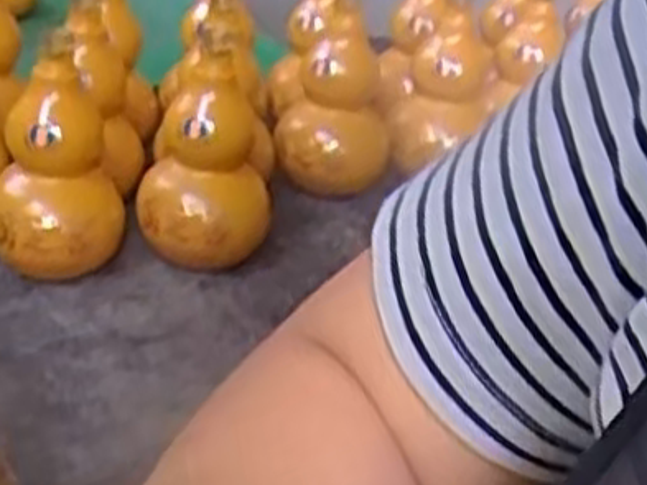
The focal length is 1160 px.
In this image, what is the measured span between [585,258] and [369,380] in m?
0.077

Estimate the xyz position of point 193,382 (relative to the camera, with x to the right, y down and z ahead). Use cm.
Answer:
(-8.5, 9.1, 74.7)

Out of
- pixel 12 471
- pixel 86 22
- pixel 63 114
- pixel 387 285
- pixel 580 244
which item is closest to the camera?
pixel 580 244

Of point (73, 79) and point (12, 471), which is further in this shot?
point (73, 79)

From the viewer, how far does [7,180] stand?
0.809 m

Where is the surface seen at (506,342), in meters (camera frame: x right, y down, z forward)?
(0.046, 0.025, 0.294)

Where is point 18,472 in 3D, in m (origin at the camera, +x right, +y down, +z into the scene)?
(-0.171, 0.129, 0.636)

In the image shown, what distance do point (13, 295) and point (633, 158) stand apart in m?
0.611

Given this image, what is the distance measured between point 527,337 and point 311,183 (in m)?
0.697

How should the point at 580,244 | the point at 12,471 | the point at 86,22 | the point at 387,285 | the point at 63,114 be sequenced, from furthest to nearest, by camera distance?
1. the point at 86,22
2. the point at 63,114
3. the point at 12,471
4. the point at 387,285
5. the point at 580,244

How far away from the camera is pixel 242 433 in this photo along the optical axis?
30.1cm

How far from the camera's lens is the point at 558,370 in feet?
0.947

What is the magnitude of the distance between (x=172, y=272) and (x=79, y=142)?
130 millimetres

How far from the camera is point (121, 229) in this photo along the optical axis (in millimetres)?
835

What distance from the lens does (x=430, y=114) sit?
105.2 cm

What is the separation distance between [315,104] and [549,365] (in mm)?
696

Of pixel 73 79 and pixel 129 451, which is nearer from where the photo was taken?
pixel 129 451

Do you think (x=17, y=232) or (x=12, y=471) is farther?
(x=17, y=232)

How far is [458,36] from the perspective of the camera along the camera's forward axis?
100.2cm

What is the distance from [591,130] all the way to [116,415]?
48.1 centimetres

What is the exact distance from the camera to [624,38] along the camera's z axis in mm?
276

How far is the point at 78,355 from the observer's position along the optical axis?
0.742m

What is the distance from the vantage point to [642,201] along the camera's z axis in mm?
258
